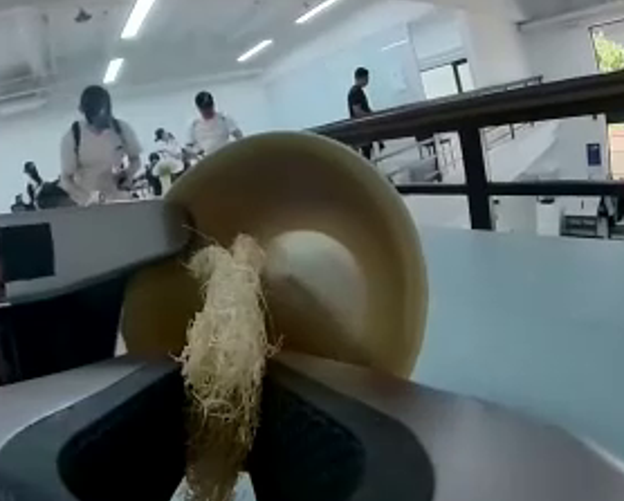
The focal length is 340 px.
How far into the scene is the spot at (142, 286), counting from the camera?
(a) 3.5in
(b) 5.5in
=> b
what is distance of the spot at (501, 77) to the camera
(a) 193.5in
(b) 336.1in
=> a
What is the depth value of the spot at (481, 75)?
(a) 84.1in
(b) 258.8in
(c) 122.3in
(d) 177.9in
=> d
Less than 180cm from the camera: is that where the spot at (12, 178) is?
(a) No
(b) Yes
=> a
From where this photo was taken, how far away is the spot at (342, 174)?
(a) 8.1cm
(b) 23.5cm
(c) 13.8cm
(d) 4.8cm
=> c
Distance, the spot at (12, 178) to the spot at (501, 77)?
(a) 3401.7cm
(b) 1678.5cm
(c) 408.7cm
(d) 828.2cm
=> d
